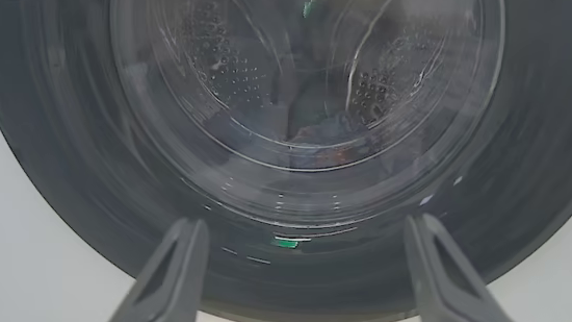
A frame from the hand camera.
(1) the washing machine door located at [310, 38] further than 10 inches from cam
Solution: yes
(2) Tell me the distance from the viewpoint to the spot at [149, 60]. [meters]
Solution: 0.378 meters
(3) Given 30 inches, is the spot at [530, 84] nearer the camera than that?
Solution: yes
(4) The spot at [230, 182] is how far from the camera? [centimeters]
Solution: 40.3 centimeters
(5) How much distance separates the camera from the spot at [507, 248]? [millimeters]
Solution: 358 millimeters
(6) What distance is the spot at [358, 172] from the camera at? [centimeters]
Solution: 41.1 centimeters
